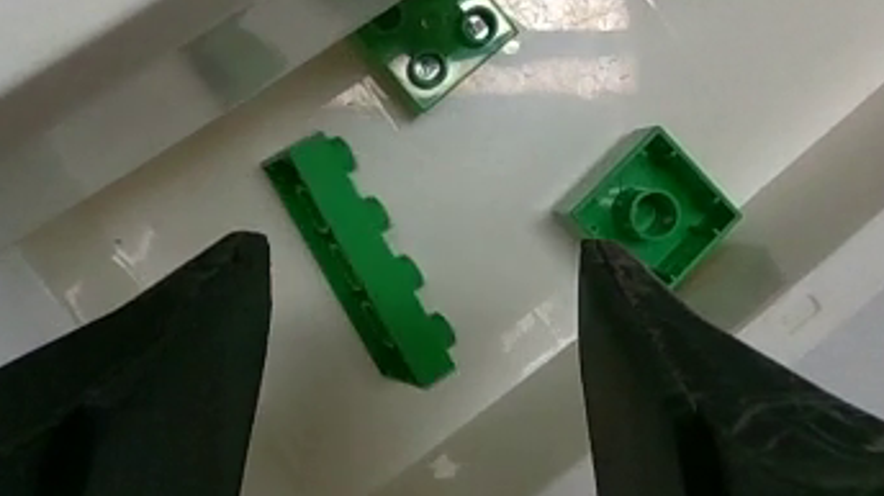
Input: Suppose a light puff of air blows the flat square at (x=440, y=42) slightly toward the camera's left. Do the flat square at (x=440, y=42) and the small square at (x=654, y=209) end up further apart or closer together?
Output: further apart
Input: If the small square at (x=654, y=209) tows the flat square at (x=440, y=42) behind it, which way is the pair heading in the image, right or left?
Output: right
